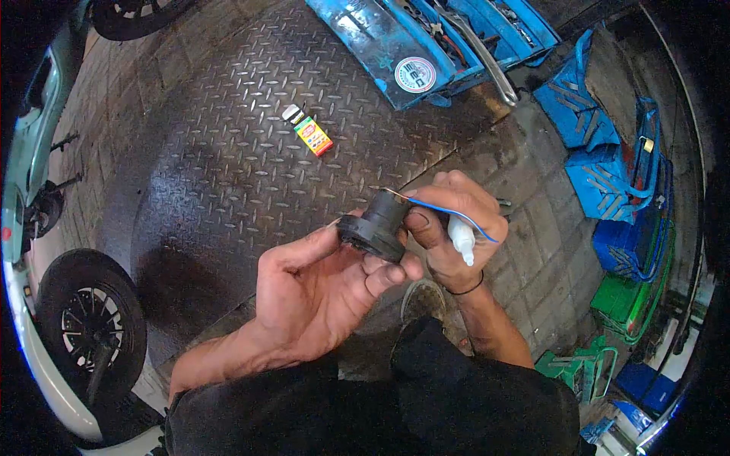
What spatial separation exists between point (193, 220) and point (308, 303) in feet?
1.546

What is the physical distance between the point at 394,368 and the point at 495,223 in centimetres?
46.1

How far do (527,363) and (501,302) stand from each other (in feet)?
0.988

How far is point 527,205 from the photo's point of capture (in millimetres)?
496

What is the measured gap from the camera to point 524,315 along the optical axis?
1.794 ft

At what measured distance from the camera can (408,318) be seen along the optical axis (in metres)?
0.474

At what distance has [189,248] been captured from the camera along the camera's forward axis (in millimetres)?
457

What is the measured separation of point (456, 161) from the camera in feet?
1.561

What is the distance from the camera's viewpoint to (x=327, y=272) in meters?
0.195

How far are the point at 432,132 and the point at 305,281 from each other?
16.66 inches

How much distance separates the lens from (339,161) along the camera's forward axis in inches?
18.17

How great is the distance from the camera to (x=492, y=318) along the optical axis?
237 mm

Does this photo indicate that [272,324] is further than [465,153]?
No

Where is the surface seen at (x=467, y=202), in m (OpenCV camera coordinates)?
(0.073, -0.016, 0.156)

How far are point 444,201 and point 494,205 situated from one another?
0.065 metres

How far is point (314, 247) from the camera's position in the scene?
16.0cm

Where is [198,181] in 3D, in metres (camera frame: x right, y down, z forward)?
(-0.391, -0.106, 0.448)

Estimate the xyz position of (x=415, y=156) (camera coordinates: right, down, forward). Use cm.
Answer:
(10.8, -14.6, 46.8)

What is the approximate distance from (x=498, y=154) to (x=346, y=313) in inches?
20.15
